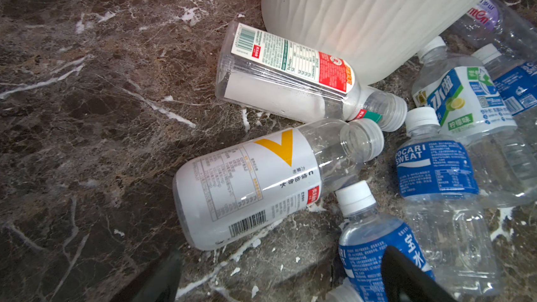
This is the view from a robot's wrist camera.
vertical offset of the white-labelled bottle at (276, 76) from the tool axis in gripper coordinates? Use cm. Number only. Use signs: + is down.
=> -4.8
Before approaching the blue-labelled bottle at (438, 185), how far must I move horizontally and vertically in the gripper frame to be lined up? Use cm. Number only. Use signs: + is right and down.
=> [14.5, 3.6]
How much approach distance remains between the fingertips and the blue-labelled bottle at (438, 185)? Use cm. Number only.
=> 8.9
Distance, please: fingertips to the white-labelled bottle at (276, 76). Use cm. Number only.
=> 13.5
